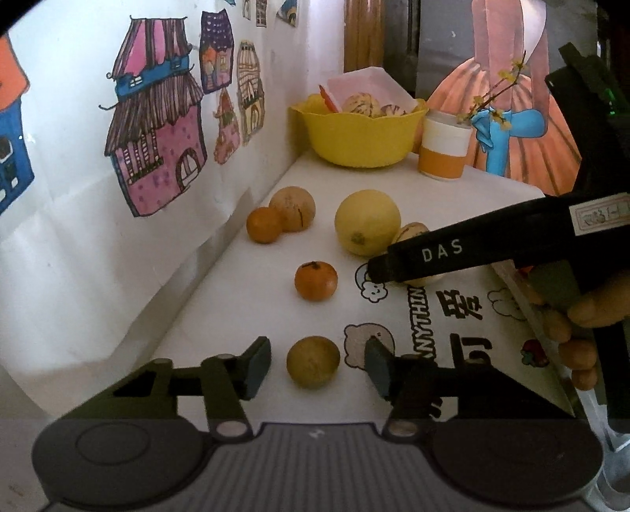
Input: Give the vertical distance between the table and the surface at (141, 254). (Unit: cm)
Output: 6.5
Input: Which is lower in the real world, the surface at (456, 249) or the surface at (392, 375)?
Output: surface at (392, 375)
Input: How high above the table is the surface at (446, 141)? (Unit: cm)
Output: 6.6
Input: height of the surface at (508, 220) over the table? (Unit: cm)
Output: 10.0
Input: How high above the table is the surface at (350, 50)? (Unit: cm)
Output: 20.2
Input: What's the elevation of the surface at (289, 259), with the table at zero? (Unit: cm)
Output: 0.0
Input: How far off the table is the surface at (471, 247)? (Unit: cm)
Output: 8.1
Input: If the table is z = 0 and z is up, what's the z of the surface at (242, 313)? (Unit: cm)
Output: 0.0
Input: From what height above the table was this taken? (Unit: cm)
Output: 14.5
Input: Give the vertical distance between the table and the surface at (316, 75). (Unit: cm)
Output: 14.7
